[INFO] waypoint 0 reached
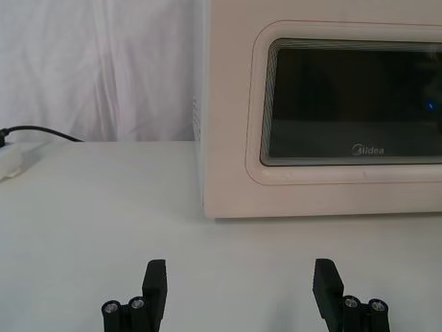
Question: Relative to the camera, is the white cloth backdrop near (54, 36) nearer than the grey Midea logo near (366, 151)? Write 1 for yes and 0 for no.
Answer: 0

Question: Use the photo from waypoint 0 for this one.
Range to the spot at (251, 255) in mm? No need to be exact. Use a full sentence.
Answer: The estimated depth of the spot at (251, 255) from the camera is 363 mm.

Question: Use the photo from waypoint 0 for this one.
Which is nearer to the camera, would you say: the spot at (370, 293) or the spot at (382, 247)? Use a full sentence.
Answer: Between the spot at (370, 293) and the spot at (382, 247), the one more in the foreground is the spot at (370, 293).

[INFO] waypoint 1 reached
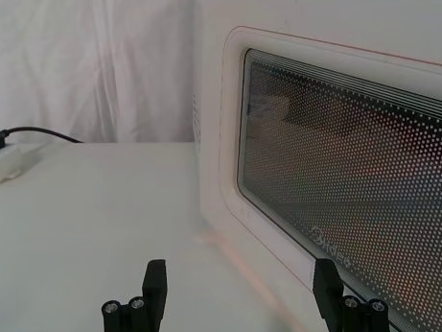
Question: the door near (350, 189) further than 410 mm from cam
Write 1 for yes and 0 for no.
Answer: 0

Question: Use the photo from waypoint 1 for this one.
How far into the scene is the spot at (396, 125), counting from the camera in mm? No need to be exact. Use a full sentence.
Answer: Relative to the camera, the spot at (396, 125) sits at a depth of 183 mm.

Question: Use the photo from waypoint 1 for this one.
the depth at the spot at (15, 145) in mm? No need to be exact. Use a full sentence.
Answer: Relative to the camera, the spot at (15, 145) sits at a depth of 525 mm.

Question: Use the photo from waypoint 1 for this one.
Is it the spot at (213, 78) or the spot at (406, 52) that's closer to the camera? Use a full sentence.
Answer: Measured from the camera, the closer of the spot at (213, 78) and the spot at (406, 52) is the spot at (406, 52).

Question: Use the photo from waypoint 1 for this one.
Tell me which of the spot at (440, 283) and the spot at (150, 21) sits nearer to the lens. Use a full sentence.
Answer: Comparing the spot at (440, 283) with the spot at (150, 21), the nearer to the camera is the spot at (440, 283).

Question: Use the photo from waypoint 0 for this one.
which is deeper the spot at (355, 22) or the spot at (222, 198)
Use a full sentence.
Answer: Checking the spot at (355, 22) against the spot at (222, 198), the farther from the camera turns out to be the spot at (222, 198).

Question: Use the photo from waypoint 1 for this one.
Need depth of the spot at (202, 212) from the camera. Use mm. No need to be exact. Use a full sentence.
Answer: The image puts the spot at (202, 212) at a depth of 397 mm.

